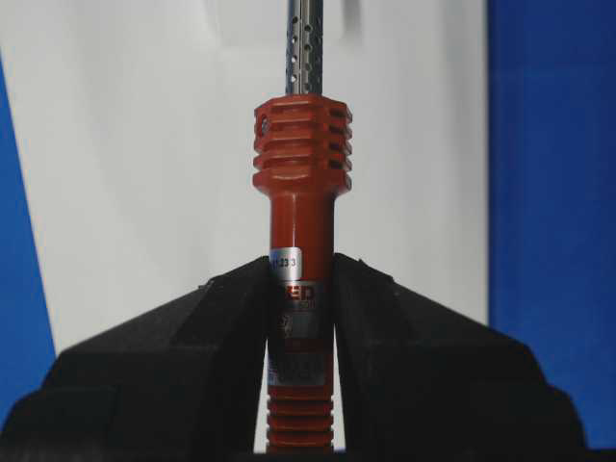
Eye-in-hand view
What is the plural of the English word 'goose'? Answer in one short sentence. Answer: The plural of 'goose' is 'geese'.
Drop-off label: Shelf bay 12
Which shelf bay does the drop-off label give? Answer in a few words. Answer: Shelf bay 12
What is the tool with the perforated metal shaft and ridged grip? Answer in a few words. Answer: A soldering iron
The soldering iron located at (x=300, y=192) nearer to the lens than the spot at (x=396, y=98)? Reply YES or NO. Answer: YES
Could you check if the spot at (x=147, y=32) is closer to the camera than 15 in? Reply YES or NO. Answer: YES
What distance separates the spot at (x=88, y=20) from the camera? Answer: 11.0 in
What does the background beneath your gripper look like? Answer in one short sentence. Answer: It is a plain white surface with blue areas on both sides.
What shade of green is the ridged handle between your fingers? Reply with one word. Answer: Red
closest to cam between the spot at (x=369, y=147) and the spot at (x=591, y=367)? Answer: the spot at (x=369, y=147)
